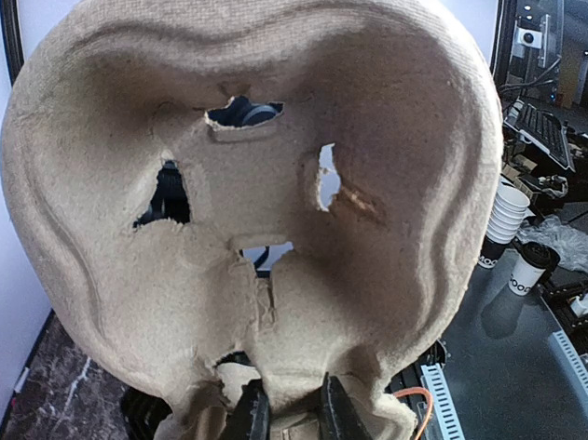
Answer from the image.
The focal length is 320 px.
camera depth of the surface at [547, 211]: 89.8 inches
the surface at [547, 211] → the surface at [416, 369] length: 108.3 inches
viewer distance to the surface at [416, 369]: 20.4 inches
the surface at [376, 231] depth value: 3.1 inches
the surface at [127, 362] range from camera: 2.9 inches
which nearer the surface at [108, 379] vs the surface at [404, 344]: the surface at [404, 344]
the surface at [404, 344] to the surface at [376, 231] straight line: 1.2 inches
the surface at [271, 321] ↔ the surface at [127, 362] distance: 1.7 inches
